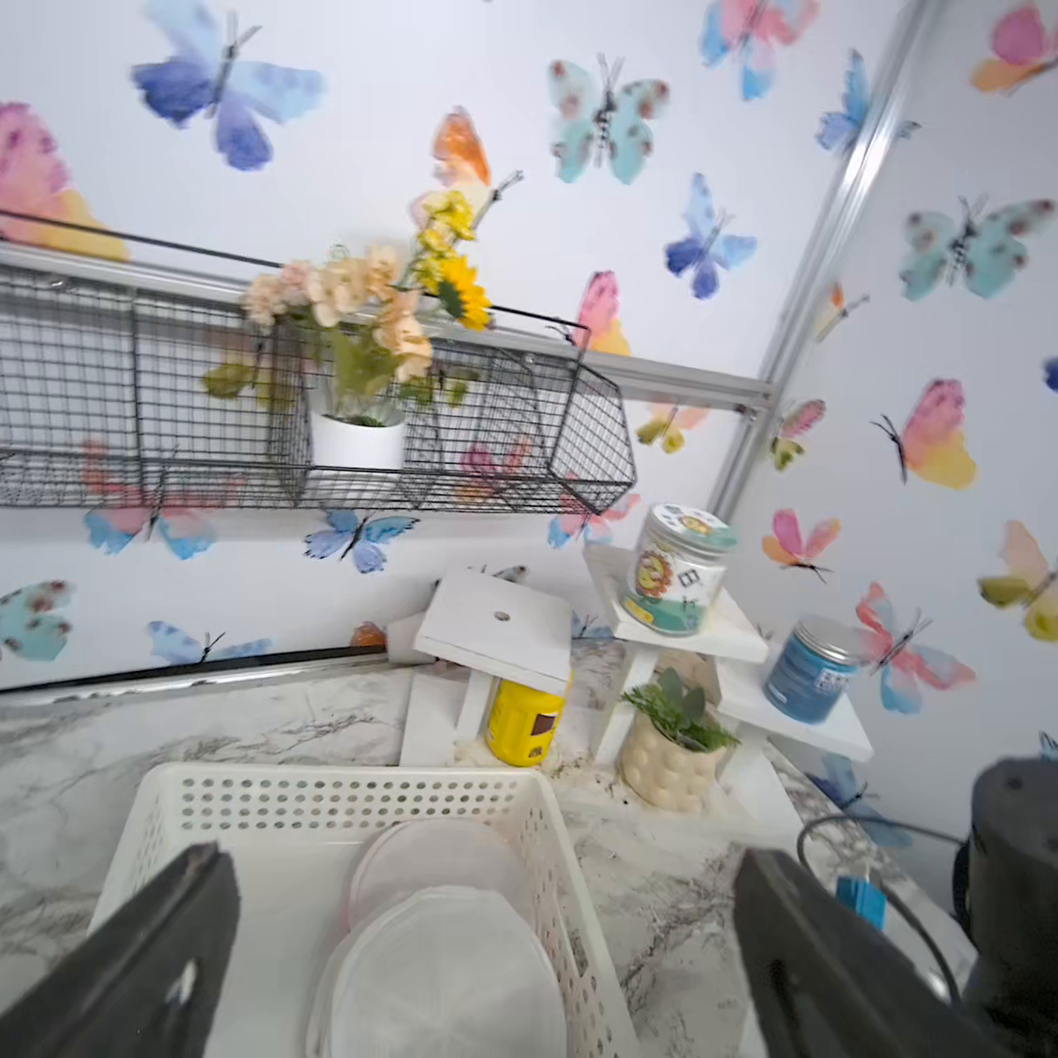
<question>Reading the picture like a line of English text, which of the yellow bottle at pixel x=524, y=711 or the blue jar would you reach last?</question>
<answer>the blue jar</answer>
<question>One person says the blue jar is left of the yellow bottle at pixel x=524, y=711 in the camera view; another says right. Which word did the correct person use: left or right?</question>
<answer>right</answer>
